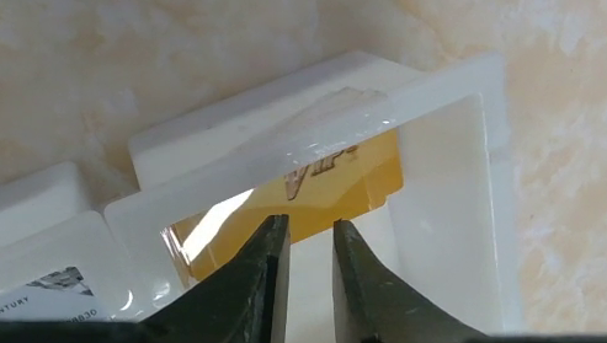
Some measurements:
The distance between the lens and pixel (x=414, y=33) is 9.2 inches.
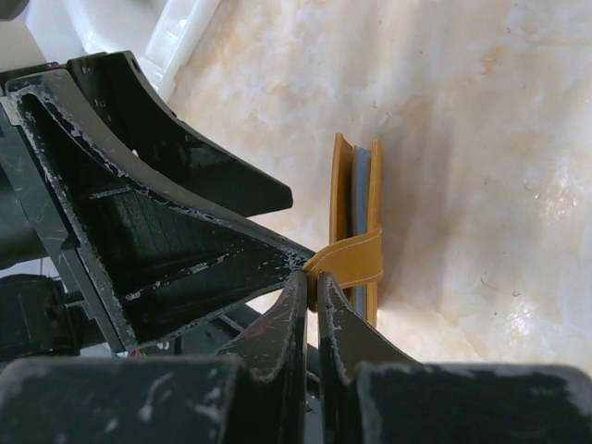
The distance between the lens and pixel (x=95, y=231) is 5.7 inches.
